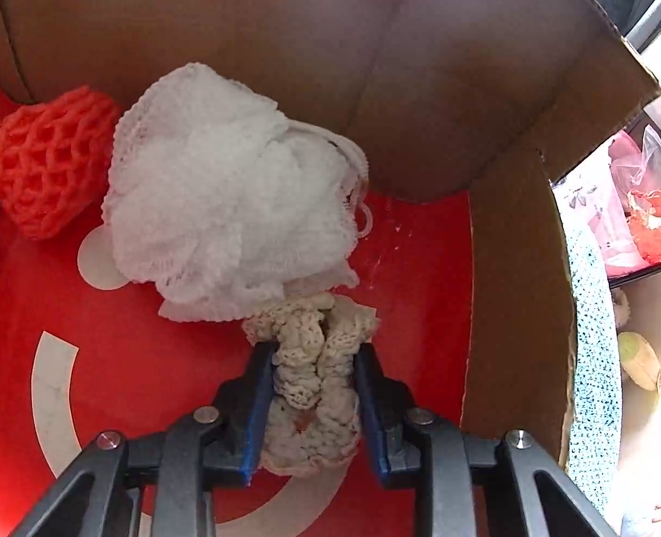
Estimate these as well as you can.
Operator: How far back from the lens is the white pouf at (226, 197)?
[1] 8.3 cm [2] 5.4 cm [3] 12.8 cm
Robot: 1
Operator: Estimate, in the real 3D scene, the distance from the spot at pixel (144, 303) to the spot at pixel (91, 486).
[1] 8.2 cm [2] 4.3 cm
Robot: 1
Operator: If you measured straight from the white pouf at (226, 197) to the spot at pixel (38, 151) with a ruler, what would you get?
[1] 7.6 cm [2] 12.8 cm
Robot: 1
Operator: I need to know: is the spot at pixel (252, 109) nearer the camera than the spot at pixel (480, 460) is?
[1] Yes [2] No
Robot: 2
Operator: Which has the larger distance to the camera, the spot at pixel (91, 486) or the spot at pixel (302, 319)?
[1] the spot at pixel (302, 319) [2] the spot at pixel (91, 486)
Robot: 1
